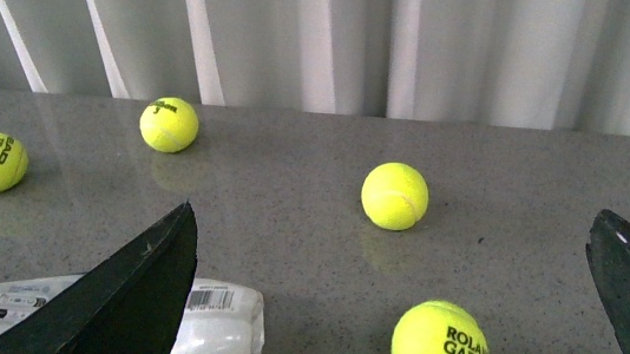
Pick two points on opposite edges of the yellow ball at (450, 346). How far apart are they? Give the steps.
Actual size ≈ 6.4 cm
Edges: (392, 346), (486, 346)
Size in the image = 486 − 392 = 94 px
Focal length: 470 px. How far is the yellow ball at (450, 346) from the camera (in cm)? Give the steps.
Depth = focal length × actual size ÷ size in the image = 470 × 6.4 ÷ 94 = 32.0 cm
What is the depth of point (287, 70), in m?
0.687
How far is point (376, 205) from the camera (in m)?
0.456
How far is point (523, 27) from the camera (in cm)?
60.1
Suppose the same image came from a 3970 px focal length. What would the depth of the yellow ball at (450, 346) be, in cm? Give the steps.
Depth = focal length × actual size ÷ size in the image = 3970 × 6.4 ÷ 94 = 270.3 cm
